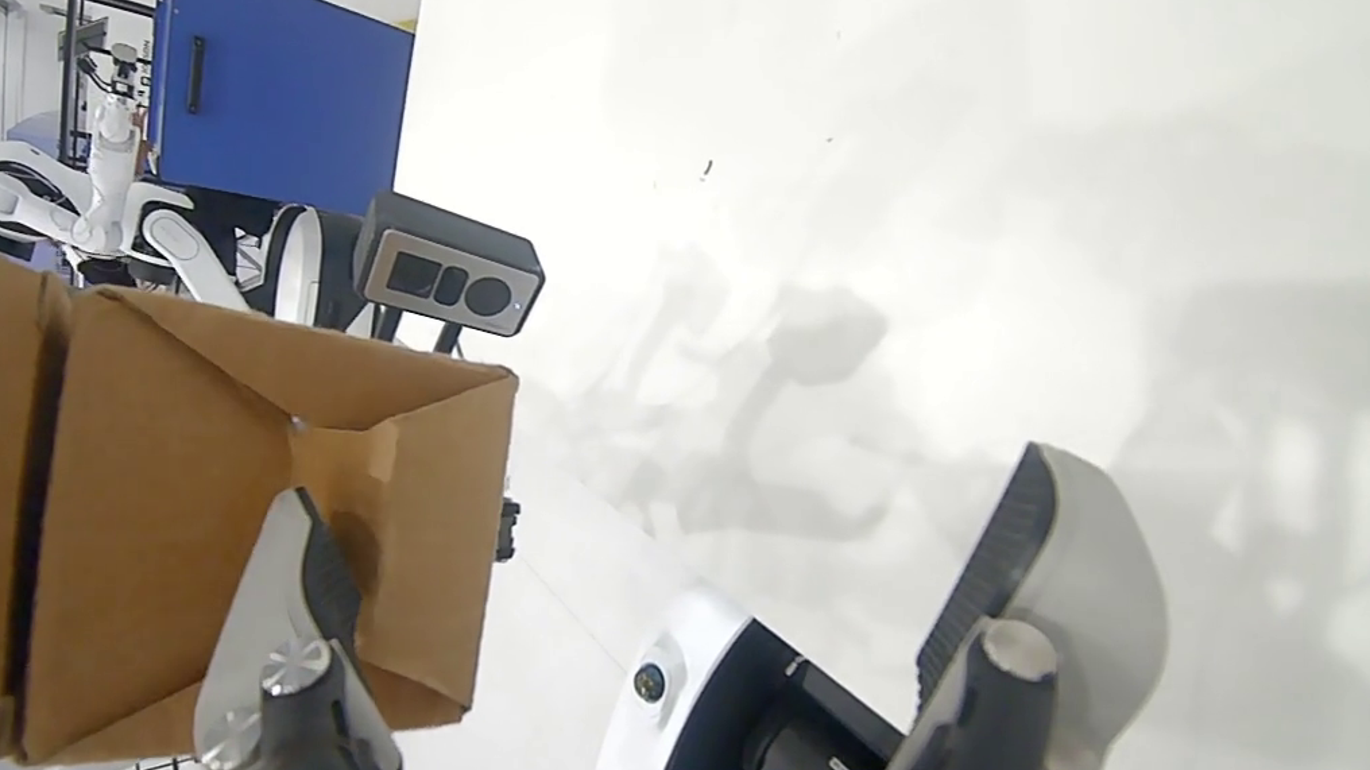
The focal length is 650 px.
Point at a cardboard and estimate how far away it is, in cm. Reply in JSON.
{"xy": [81, 464], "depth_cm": 10.4}
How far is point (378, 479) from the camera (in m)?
0.13
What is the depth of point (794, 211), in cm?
31.2
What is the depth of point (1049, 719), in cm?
6.7
